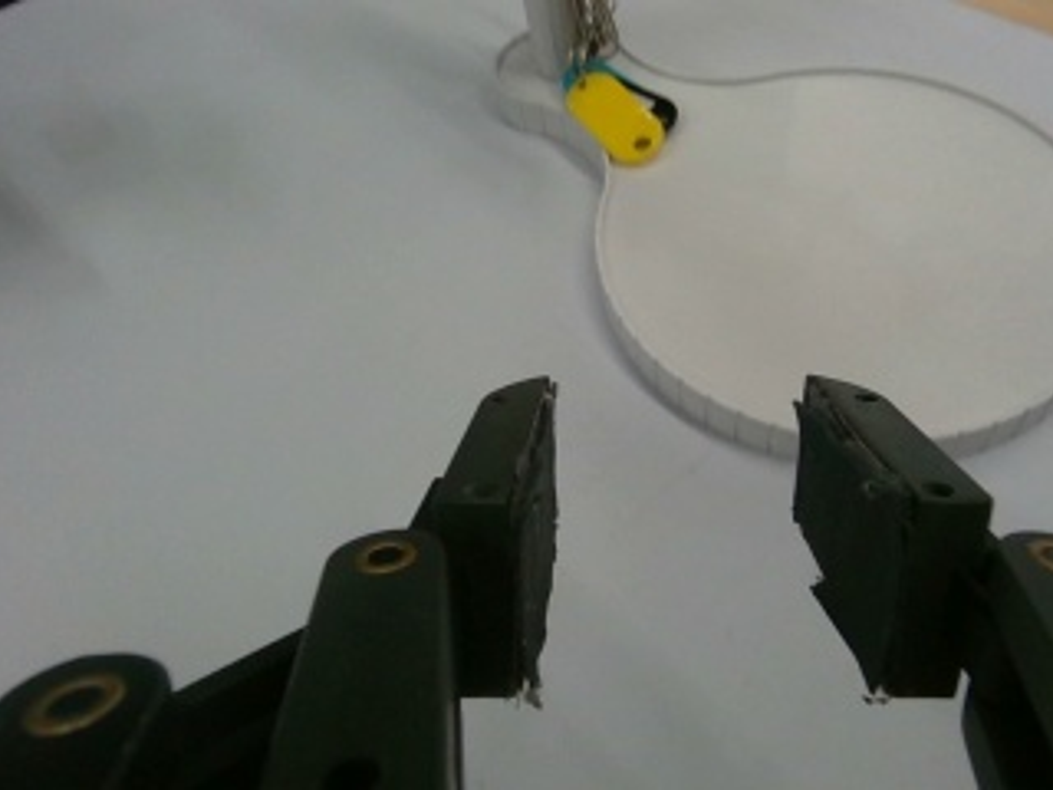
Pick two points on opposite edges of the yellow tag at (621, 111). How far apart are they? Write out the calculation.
Actual size ≈ 2.3 cm
Edges: (595, 138), (637, 96)
Size in pixels = √((637 − 595)² + (138 − 96)²) = 59 px
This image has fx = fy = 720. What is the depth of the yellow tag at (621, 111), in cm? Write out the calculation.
Depth = focal length × actual size ÷ size in pixels = 720 × 2.3 ÷ 59 = 28.1 cm
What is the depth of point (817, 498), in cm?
9.9
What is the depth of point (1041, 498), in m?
0.194
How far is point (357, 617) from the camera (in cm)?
6.3
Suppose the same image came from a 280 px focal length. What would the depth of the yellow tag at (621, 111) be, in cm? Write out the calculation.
Depth = focal length × actual size ÷ size in pixels = 280 × 2.3 ÷ 59 = 10.9 cm
